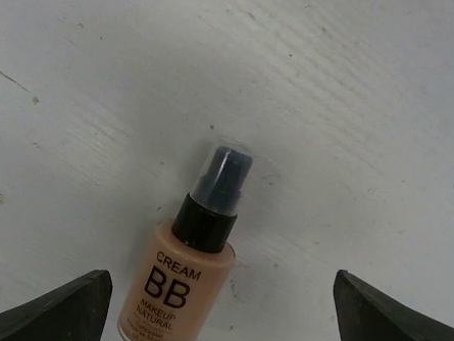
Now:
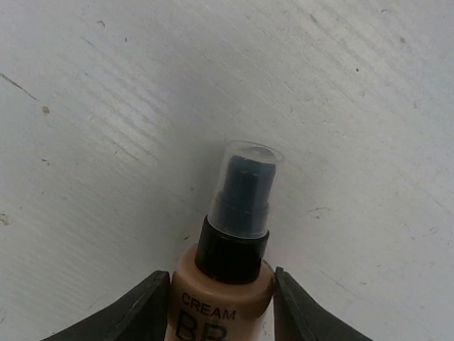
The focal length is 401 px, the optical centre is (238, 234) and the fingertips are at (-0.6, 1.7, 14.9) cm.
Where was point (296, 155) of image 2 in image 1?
[248, 130]
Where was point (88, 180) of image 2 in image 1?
[72, 159]
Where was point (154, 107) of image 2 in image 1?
[126, 93]
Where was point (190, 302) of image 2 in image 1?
[163, 260]
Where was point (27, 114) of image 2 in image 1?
[20, 104]
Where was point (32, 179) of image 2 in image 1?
[24, 160]
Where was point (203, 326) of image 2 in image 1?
[171, 282]
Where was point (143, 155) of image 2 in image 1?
[119, 135]
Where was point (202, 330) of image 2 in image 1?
[169, 285]
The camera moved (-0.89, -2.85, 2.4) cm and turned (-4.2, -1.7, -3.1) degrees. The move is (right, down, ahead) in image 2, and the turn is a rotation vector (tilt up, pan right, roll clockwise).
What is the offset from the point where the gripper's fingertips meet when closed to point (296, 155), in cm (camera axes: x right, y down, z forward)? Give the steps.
Same point in image 1: (248, 130)
Lens distortion: small
Corrected for the turn = (248, 130) rotated by (4.2, 1.7, 3.1) degrees = (267, 99)
Disparity in y = 99 − 155 = -56 px
Pixels from centre = 99 − 234 = -135 px
Depth = (focal length × move down − pixels from centre × move ahead) ÷ disparity = (401 × (-2.85) − (-135) × 2.4) ÷ (-56) = (-1142.85 − (-324)) ÷ (-56) = -818.85 ÷ (-56) = 14.6 cm
Right of the camera = (x − centre x) × depth ÷ focal length = (296 − 238) × 14.6 ÷ 401 = 2.1 cm
Down from the camera = (y − centre y) × depth ÷ focal length = (155 − 234) × 14.6 ÷ 401 = -2.9 cm
Offset = (right, down, depth) − fingertips = (2.1, -2.9, 14.6) − (-0.6, 1.7, 14.9) = (2.7, -4.6, -0.3) cm
Between the fingers? no
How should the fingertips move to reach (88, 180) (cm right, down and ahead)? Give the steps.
Same point in image 1: (72, 159)
Lens distortion: small
Corrected for the turn = (72, 159) rotated by (4.2, 1.7, 3.1) degrees = (88, 121)
Disparity in y = 121 − 180 = -59 px
Pixels from centre = 121 − 234 = -113 px
Depth = (focal length × move down − pixels from centre × move ahead) ÷ disparity = (401 × (-2.85) − (-113) × 2.4) ÷ (-59) = (-1142.85 − (-271.2)) ÷ (-59) = -871.65 ÷ (-59) = 14.8 cm
Right of the camera = (x − centre x) × depth ÷ focal length = (88 − 238) × 14.8 ÷ 401 = -5.5 cm
Down from the camera = (y − centre y) × depth ÷ focal length = (180 − 234) × 14.8 ÷ 401 = -2.0 cm
Offset = (right, down, depth) − fingertips = (-5.5, -2.0, 14.8) − (-0.6, 1.7, 14.9) = (-4.9, -3.7, -0.1) cm
Between the fingers? no
